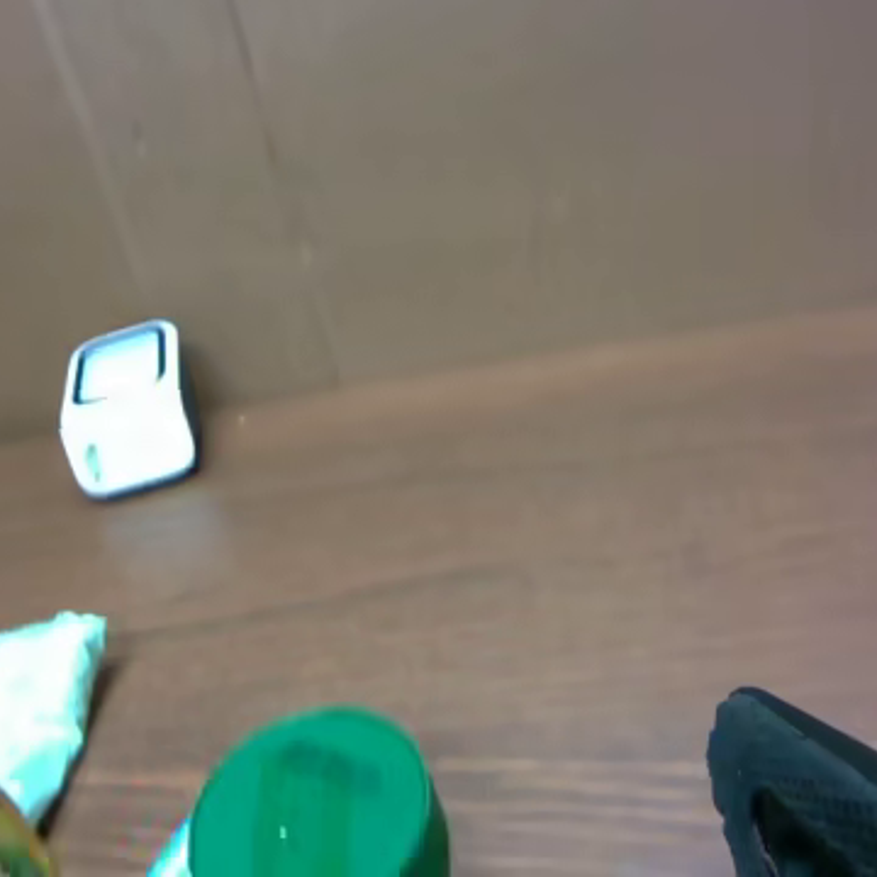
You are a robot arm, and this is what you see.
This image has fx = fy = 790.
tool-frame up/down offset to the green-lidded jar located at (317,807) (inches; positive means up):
-3.9
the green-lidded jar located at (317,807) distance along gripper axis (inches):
2.8
